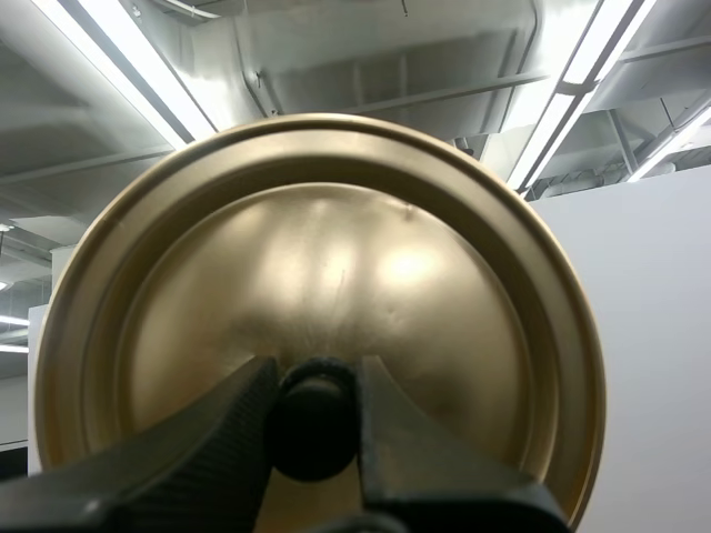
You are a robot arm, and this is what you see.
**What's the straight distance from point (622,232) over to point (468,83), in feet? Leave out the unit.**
6.6

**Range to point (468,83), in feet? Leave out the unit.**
7.7

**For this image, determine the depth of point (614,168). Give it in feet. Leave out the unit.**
12.7

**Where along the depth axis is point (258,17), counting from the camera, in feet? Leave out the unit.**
6.0

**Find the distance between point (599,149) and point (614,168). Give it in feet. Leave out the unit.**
2.0

